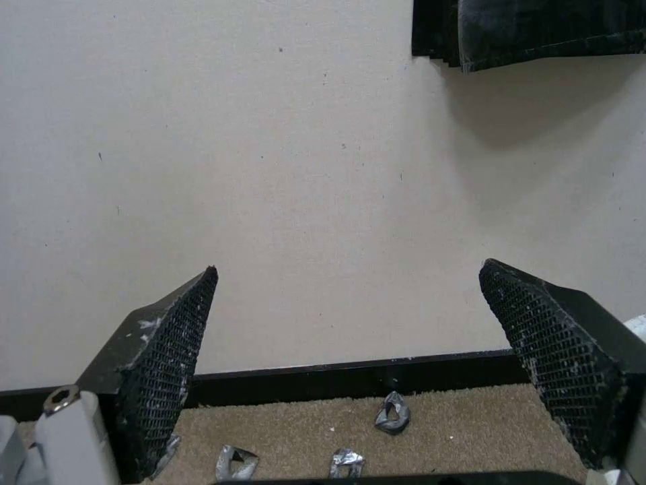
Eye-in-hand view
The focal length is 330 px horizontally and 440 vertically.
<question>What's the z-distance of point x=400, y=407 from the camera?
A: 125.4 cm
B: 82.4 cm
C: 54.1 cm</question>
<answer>C: 54.1 cm</answer>
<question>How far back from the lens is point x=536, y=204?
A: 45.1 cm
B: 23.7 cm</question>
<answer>A: 45.1 cm</answer>
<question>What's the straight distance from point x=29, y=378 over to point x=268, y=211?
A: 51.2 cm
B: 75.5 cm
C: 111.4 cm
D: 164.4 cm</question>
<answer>A: 51.2 cm</answer>
